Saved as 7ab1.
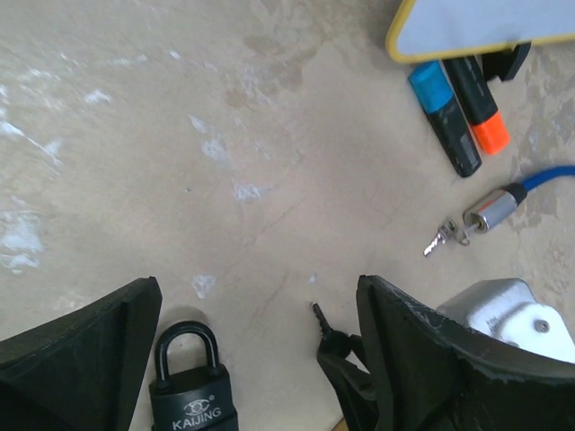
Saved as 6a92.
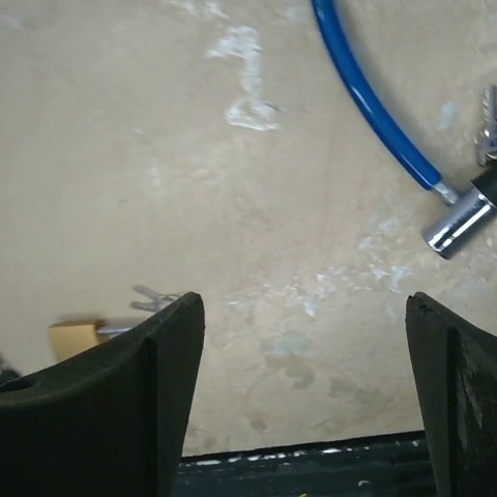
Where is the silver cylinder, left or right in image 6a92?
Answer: right
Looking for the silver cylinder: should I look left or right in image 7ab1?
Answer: right
